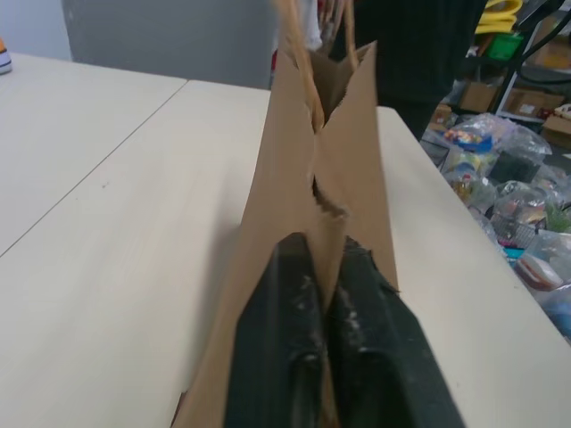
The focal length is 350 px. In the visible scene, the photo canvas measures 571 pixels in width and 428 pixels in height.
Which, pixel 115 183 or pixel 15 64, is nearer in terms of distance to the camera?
pixel 115 183

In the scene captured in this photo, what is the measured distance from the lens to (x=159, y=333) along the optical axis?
204mm

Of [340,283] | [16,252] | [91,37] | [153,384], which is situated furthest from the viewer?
[91,37]

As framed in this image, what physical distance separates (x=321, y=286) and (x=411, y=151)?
480 mm

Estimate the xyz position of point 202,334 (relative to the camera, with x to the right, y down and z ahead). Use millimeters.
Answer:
(-49, 70, 207)

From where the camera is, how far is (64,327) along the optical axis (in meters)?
0.20

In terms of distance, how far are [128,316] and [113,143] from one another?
0.24 metres

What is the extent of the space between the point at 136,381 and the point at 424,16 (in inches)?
38.68

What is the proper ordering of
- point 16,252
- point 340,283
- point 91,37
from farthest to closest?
point 91,37 > point 16,252 > point 340,283

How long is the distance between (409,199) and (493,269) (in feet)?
0.36

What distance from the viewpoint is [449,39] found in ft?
2.86

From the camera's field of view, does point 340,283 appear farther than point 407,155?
No

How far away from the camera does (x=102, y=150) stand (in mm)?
364

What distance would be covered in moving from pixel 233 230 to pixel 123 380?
0.443 ft

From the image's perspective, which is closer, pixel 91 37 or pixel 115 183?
pixel 115 183

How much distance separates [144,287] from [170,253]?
0.111ft

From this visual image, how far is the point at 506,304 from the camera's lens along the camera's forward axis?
0.868 feet

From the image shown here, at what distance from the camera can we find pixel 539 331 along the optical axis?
0.814 feet

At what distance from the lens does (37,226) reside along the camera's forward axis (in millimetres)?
257

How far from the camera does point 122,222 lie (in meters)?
0.27

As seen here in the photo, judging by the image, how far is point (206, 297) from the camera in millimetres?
229

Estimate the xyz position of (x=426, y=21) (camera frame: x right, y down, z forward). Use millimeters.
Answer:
(349, -480, 859)

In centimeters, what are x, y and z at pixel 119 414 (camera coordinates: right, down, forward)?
(-7.8, 9.3, 16.3)
